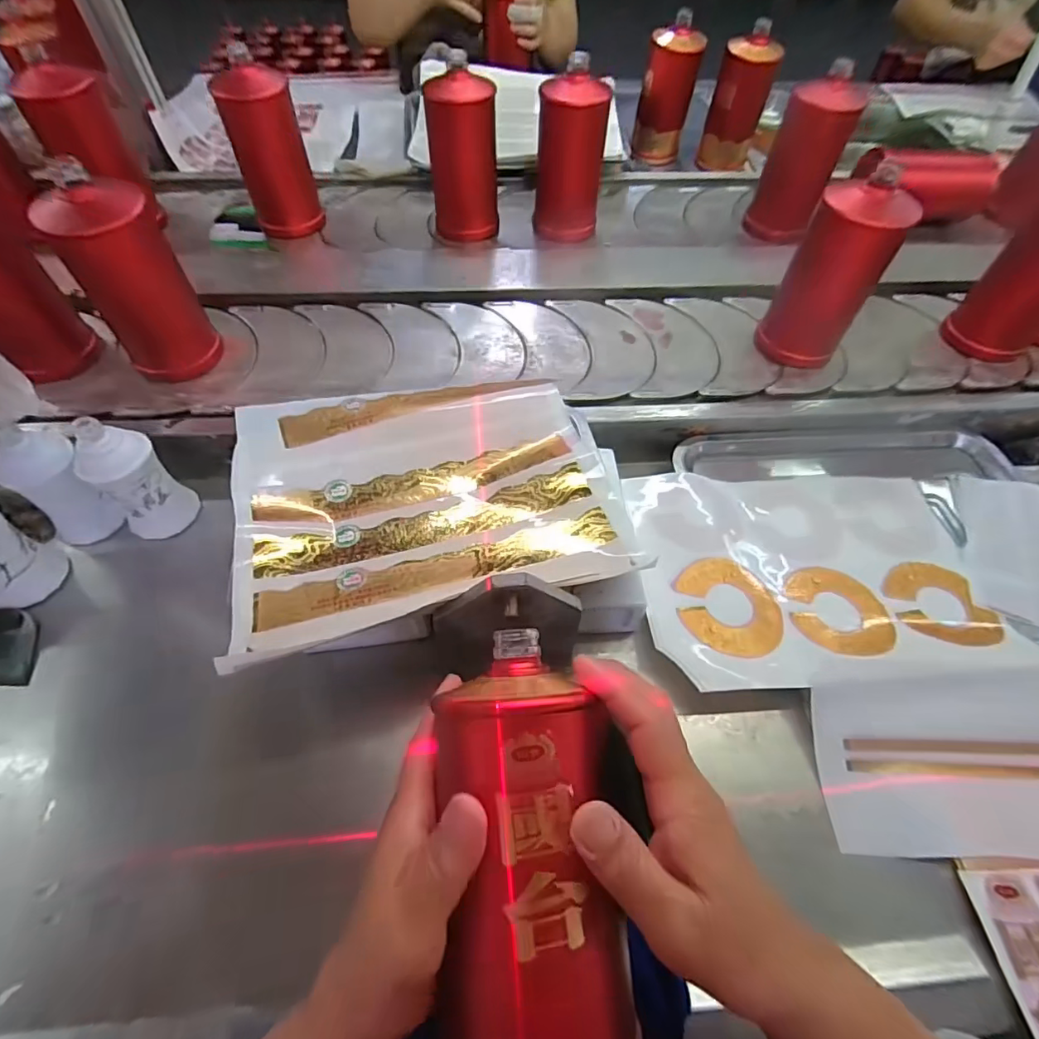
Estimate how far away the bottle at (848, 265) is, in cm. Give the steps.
Endpoints: (898, 166), (771, 361)
True size ≈ 24.2 cm
Size in the image = √((898 - 771)² + (361 - 166)²) = 233 px
Focal length ≈ 520 px
Depth = focal length · true size / size in the image = 520 · 24.2 / 233 = 54.0 cm
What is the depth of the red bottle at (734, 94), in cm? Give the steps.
Endpoints: (763, 17), (722, 171)
True size ≈ 26.2 cm
Size in the image = √((763 - 722)² + (171 - 17)²) = 159 px
Depth = focal length · true size / size in the image = 520 · 26.2 / 159 = 85.7 cm
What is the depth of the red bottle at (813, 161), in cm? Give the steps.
Endpoints: (848, 58), (760, 239)
True size ≈ 26.3 cm
Size in the image = √((848 - 760)² + (239 - 58)²) = 201 px
Depth = focal length · true size / size in the image = 520 · 26.3 / 201 = 68.0 cm
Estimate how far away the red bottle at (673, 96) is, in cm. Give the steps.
Endpoints: (689, 8), (646, 165)
True size ≈ 27.2 cm
Size in the image = √((689 - 646)² + (165 - 8)²) = 163 px
Depth = focal length · true size / size in the image = 520 · 27.2 / 163 = 86.8 cm
